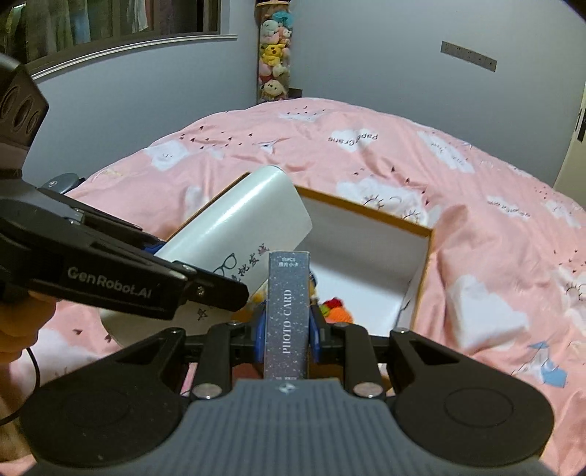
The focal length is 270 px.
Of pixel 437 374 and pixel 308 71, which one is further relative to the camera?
pixel 308 71

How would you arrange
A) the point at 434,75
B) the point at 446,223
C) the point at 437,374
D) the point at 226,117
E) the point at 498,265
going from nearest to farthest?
the point at 437,374 → the point at 498,265 → the point at 446,223 → the point at 226,117 → the point at 434,75

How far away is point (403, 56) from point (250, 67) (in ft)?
4.045

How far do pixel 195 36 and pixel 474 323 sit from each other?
2023mm

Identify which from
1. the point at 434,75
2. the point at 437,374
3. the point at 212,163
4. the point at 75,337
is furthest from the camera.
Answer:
the point at 434,75

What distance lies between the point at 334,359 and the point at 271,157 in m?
0.626

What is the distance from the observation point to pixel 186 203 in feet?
1.473

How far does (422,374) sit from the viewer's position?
5.9 centimetres

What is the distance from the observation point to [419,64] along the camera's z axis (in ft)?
5.006

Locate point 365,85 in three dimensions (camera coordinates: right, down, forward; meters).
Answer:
(0.608, -1.273, 1.842)

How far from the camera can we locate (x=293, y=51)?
1.911m

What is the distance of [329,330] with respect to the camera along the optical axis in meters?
0.103

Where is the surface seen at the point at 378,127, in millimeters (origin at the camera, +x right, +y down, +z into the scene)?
(305, -406, 838)

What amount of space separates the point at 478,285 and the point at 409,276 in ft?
0.370

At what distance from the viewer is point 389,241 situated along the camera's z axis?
37.9 centimetres

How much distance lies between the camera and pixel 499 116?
1399 millimetres

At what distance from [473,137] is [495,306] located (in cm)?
195.5

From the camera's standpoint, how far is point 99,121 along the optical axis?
3.632 feet

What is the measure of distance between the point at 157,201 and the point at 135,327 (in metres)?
0.318

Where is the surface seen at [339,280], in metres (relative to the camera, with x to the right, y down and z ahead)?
(0.080, 0.052, 0.420)

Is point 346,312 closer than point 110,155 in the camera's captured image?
Yes

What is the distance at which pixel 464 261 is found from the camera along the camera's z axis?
14.25 inches

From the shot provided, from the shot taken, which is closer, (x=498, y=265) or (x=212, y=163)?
(x=498, y=265)
